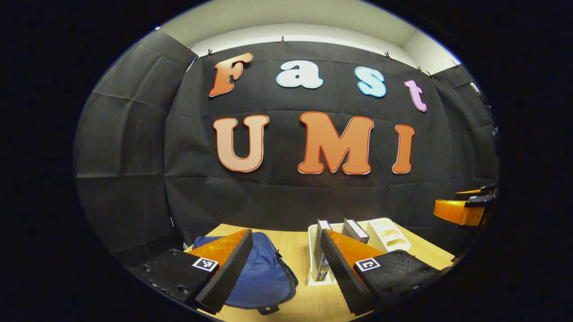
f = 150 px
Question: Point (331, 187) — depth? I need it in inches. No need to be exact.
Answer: Approximately 27 in

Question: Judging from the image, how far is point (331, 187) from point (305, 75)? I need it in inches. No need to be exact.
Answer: Approximately 27 in

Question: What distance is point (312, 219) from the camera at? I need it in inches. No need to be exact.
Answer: Approximately 29 in

